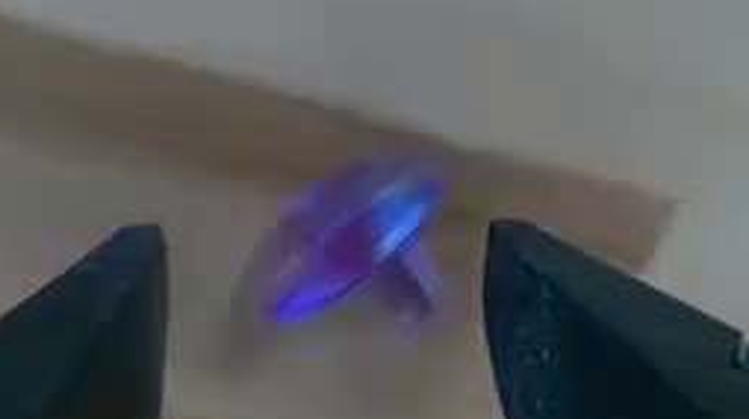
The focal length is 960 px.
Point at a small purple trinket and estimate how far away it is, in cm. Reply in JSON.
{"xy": [343, 243], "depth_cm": 11.6}
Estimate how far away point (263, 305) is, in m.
0.12
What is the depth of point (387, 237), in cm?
11.6
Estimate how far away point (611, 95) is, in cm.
11.4
